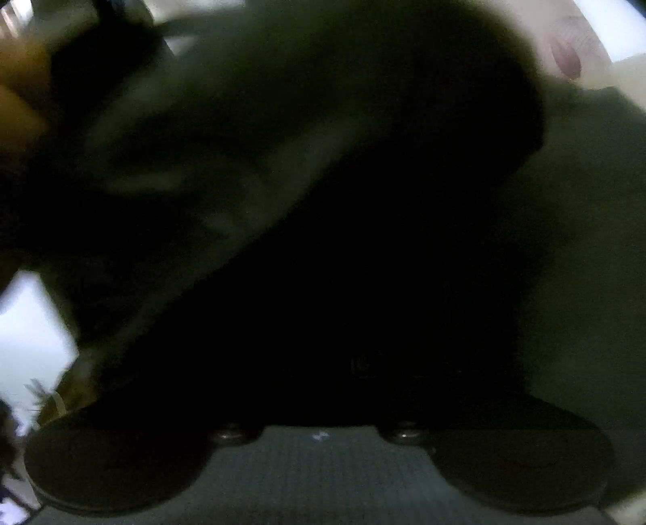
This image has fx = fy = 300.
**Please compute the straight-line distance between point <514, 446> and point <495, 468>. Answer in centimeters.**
Roughly 0.7 cm.

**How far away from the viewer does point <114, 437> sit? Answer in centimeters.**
Roughly 4.7 cm.

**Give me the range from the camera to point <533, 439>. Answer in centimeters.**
Roughly 4.5 cm.

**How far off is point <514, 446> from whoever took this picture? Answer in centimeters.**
Roughly 4.5 cm.

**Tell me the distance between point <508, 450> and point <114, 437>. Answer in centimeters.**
Roughly 8.6 cm.

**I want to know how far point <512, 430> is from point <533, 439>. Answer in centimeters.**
Roughly 0.6 cm.

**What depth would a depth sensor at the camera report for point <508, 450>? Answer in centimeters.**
Roughly 4.5 cm.

